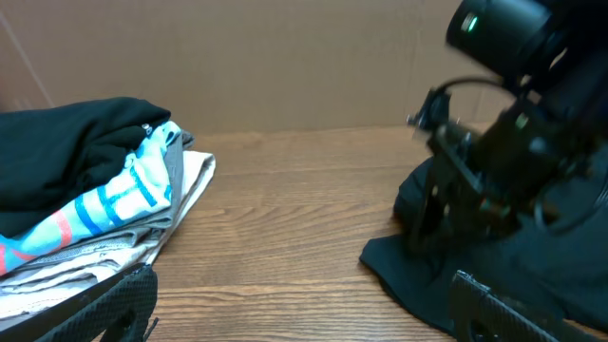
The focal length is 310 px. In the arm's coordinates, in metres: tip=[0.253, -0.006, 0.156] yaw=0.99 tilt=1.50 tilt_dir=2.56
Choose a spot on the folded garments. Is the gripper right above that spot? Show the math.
Folded garments: pixel (84, 187)
Where the gripper would land: below the picture
Offset right in the picture ~ -0.229 m
Offset up in the picture ~ 0.198 m
Picture right, in the arm's axes = (cos(yaw), sin(yaw)) = (cos(0.99), sin(0.99)) = (0.549, 0.836)
Picture up, in the arm's axes = (-sin(yaw), cos(yaw)) = (-0.836, 0.549)
Move = offset right * picture right + offset up * picture up = -0.229 * (0.549, 0.836) + 0.198 * (-0.836, 0.549) = (-0.291, -0.083) m
Target = tip + move = (0.253, -0.006) + (-0.291, -0.083) = (-0.038, -0.089) m
Distance to move = sqrt((-0.291)**2 + (-0.083)**2) = 0.303 m
Lined up (within 0.02 m)? 0.303 >= 0.02, so no
